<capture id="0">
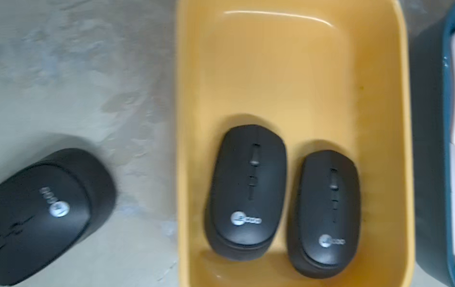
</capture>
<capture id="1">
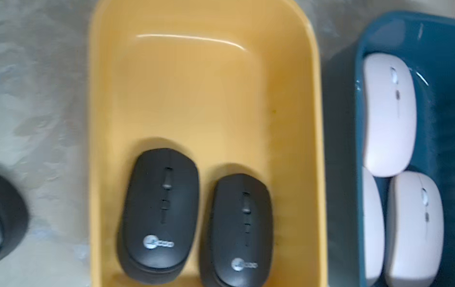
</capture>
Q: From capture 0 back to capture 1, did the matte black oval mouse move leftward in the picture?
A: Yes
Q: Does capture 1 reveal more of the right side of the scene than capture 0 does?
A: Yes
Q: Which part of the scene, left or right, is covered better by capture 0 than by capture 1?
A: Left
